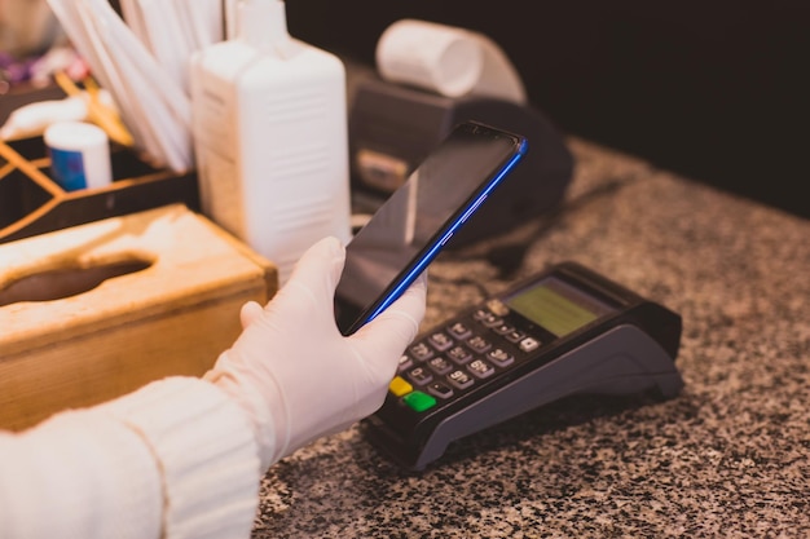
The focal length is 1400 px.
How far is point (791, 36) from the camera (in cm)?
110.9
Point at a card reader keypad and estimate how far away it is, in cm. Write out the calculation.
Pixel: (461, 357)
Endpoints: (391, 392), (528, 325)
Size in pixels = √((528 − 391)² + (392 − 325)²) = 153 px
True size ≈ 9.0 cm
Distance = focal length × true size ÷ size in pixels = 1400 × 9.0 ÷ 153 = 82.4 cm
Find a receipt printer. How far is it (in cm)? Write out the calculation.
Pixel: (425, 124)
Endpoints: (350, 127), (569, 181)
Size in pixels = √((569 − 350)² + (181 − 127)²) = 226 px
True size ≈ 17.1 cm
Distance = focal length × true size ÷ size in pixels = 1400 × 17.1 ÷ 226 = 105.9 cm
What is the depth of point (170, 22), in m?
0.881
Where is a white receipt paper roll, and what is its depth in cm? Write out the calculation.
Pixel: (447, 61)
Endpoints: (377, 43), (522, 82)
Size in pixels = √((522 − 377)² + (82 − 43)²) = 150 px
True size ≈ 11.0 cm
Distance = focal length × true size ÷ size in pixels = 1400 × 11.0 ÷ 150 = 102.7 cm
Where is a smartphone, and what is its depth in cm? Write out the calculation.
Pixel: (421, 220)
Endpoints: (335, 318), (501, 129)
Size in pixels = √((501 − 335)² + (318 − 129)²) = 252 px
True size ≈ 14.9 cm
Distance = focal length × true size ÷ size in pixels = 1400 × 14.9 ÷ 252 = 82.8 cm
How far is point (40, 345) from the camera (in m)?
0.759
